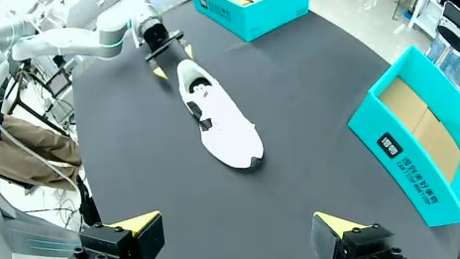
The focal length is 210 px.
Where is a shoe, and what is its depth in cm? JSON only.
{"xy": [230, 138], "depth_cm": 43.4}
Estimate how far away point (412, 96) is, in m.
0.46
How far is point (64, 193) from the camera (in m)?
1.36
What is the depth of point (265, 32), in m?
0.63
